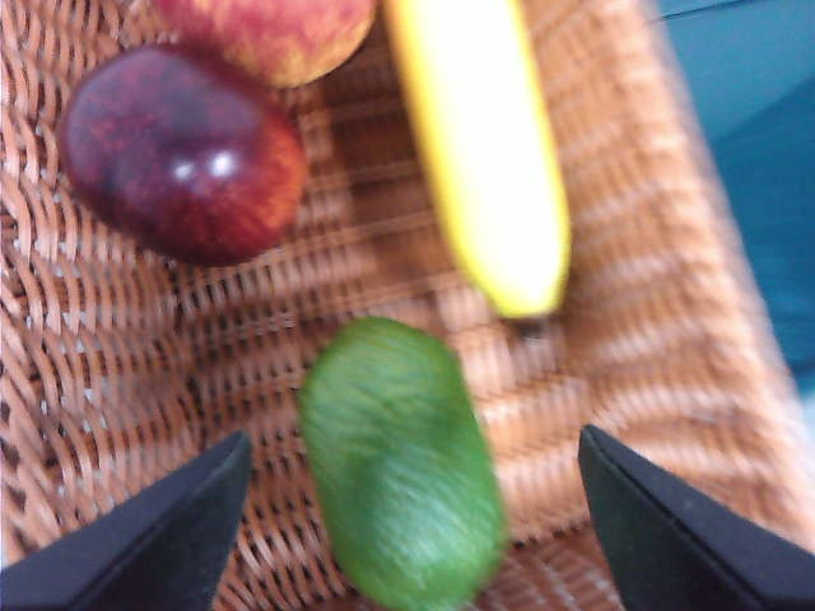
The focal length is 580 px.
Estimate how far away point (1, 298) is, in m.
0.151
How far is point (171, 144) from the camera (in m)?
0.151
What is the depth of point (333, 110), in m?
0.216
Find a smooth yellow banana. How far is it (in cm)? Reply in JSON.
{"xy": [485, 152], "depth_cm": 17.4}
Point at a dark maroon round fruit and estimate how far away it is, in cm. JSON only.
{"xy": [184, 152], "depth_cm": 15.1}
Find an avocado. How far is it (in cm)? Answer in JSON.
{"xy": [401, 469], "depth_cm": 14.5}
